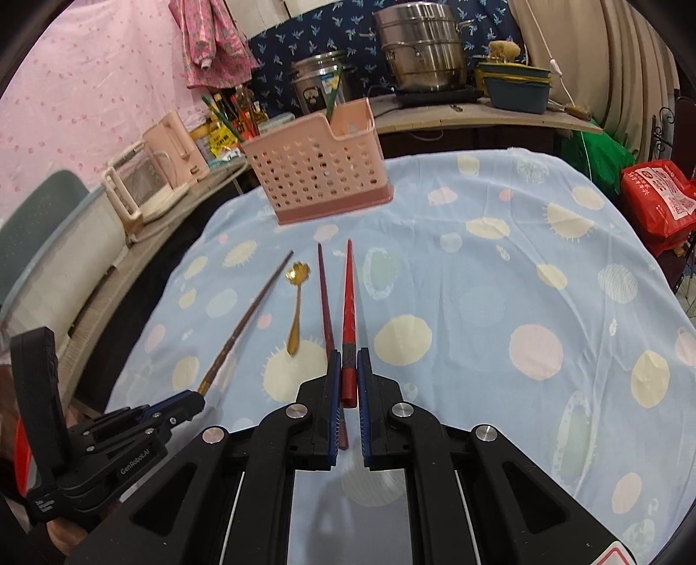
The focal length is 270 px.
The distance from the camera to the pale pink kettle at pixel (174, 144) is 558 millimeters.
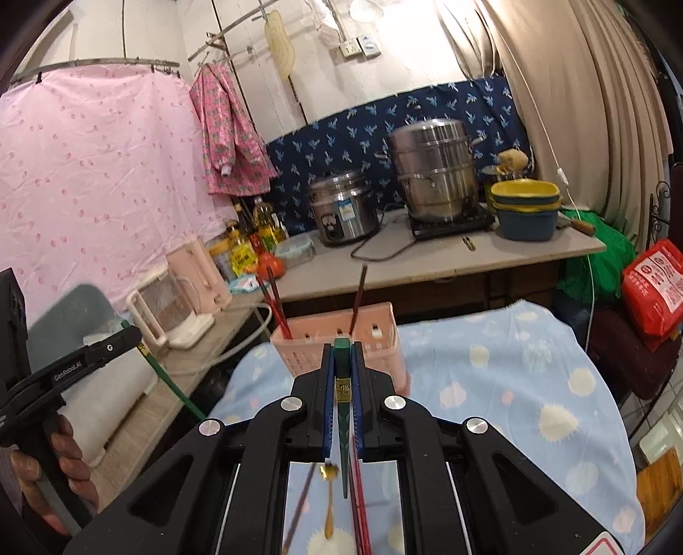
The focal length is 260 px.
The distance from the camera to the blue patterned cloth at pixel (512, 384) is 313 millimeters.
